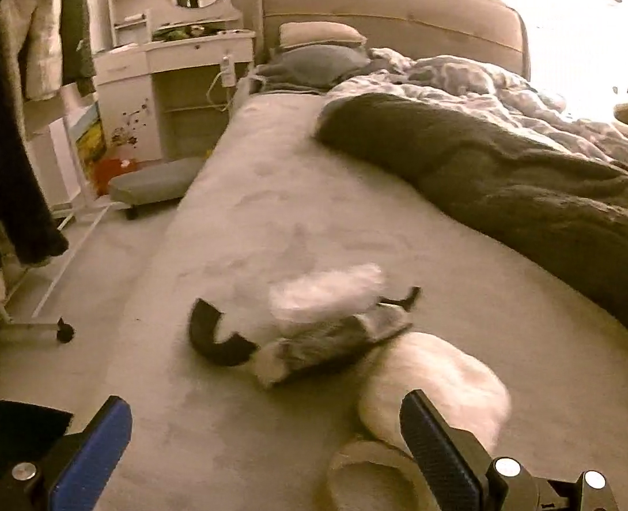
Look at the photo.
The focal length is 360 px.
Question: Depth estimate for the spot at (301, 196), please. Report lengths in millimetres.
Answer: About 382mm from the camera.

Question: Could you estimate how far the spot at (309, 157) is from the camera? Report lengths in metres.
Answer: 0.495m or so.

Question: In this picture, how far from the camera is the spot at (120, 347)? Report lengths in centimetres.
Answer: The depth is 20.7cm.

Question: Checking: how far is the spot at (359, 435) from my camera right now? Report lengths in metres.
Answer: Its depth is about 0.157m.

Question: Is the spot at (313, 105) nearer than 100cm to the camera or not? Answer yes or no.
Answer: Yes

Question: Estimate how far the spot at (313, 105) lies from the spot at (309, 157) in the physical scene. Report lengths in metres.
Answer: That's roughly 0.442m.

